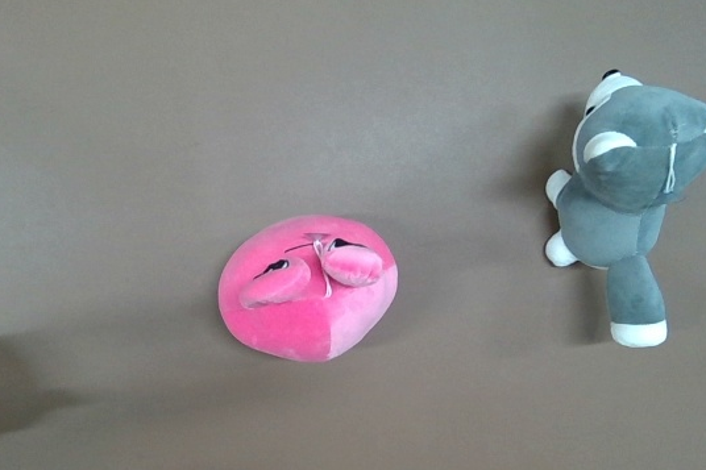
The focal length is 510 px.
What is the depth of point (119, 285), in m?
0.606
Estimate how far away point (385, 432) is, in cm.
64.3
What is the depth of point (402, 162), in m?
0.589
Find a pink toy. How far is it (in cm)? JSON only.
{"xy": [308, 286], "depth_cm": 45.0}
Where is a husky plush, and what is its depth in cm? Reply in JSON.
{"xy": [644, 138], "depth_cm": 44.3}
